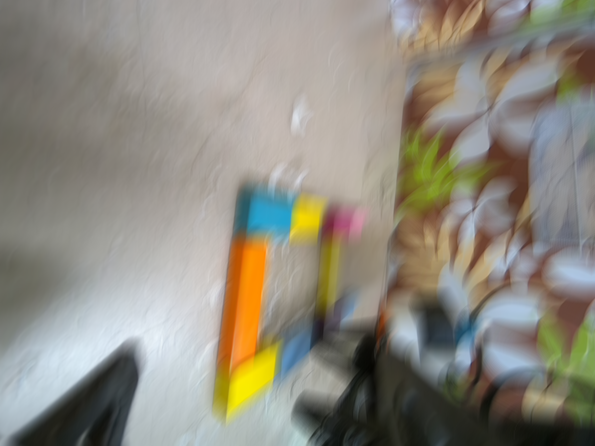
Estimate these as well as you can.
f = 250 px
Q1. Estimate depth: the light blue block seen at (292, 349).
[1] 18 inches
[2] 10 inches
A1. [2] 10 inches

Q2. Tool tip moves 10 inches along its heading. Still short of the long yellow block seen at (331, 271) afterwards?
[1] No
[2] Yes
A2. [1] No

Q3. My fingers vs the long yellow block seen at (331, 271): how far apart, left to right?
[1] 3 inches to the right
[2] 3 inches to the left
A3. [1] 3 inches to the right

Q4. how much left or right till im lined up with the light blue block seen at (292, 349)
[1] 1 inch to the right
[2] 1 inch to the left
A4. [1] 1 inch to the right

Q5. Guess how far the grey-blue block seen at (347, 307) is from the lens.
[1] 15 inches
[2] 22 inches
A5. [1] 15 inches

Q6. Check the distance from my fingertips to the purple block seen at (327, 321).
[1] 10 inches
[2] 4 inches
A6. [1] 10 inches

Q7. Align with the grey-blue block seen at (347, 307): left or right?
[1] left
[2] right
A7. [2] right

